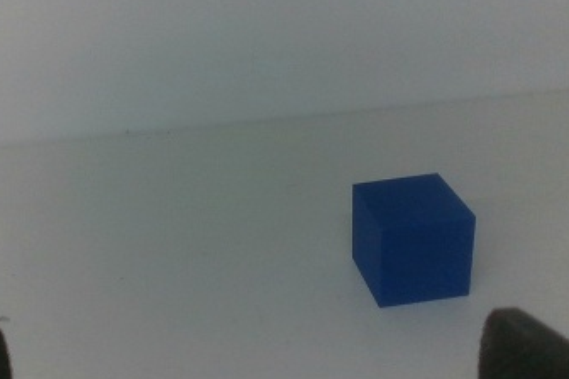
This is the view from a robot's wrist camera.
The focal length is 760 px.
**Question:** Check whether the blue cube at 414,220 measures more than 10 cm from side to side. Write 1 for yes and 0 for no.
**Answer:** 0

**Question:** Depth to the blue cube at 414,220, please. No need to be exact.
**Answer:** Roughly 39 cm

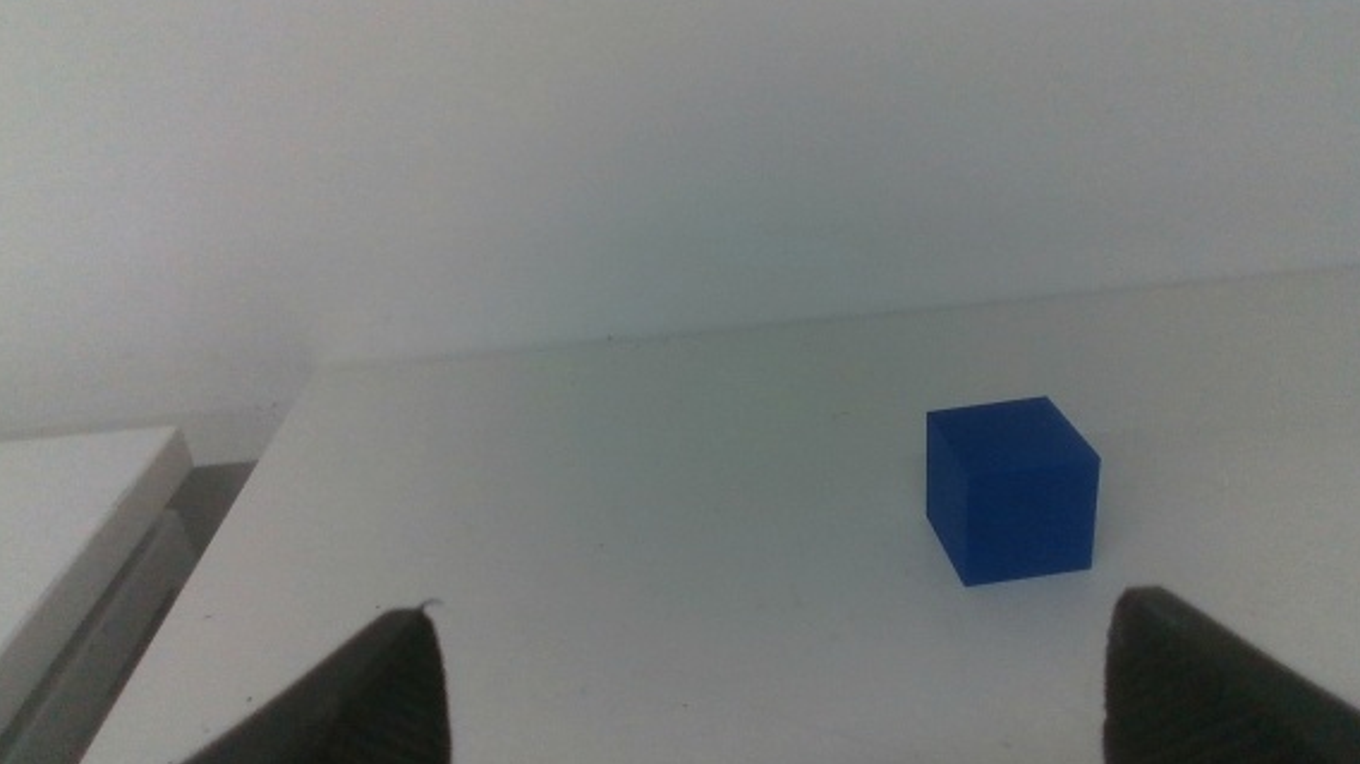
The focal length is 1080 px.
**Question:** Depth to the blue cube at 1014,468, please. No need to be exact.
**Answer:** Roughly 39 cm

